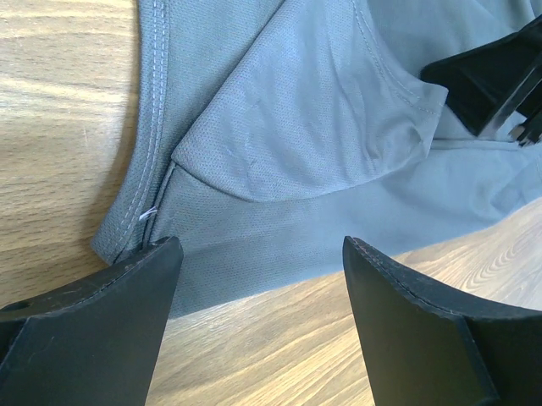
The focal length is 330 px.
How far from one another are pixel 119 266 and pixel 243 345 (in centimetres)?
10.3

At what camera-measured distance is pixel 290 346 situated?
0.207 metres

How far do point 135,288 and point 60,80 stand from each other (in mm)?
83

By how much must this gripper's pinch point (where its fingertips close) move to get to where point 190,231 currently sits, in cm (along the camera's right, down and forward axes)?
(-3.3, -0.5, 0.6)

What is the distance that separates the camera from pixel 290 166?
0.184 meters

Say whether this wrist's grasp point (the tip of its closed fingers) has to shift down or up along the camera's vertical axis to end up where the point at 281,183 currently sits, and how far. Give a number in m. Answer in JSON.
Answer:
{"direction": "up", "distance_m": 0.030}

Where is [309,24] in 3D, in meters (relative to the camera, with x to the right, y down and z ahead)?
(0.020, -0.102, 0.183)

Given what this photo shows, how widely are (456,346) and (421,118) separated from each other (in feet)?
0.710

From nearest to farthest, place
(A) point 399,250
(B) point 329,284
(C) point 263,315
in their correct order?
(C) point 263,315, (B) point 329,284, (A) point 399,250

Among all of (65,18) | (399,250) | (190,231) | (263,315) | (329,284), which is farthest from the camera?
(399,250)

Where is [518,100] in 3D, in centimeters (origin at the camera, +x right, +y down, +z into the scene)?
(15.3, -6.7, 20.4)

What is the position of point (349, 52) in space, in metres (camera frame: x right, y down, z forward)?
(0.048, -0.097, 0.207)

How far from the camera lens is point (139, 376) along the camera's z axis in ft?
0.345

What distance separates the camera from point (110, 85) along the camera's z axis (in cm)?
13.2

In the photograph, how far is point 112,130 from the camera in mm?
133

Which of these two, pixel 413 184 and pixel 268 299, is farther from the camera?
pixel 413 184

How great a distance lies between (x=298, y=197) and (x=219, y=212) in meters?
0.051

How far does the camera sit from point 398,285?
89 mm

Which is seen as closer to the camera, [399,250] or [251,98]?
[251,98]

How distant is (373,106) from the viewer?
22.2 centimetres

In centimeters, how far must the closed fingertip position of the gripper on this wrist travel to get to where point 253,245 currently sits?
3.2

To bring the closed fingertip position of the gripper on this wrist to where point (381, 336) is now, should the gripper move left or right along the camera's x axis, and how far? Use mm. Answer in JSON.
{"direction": "right", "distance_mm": 38}

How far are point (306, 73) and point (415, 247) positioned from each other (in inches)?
6.80

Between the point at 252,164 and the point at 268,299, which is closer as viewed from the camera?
the point at 252,164

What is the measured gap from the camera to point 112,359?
0.288ft

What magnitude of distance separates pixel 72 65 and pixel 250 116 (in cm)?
7.7

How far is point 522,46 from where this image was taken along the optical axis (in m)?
0.201
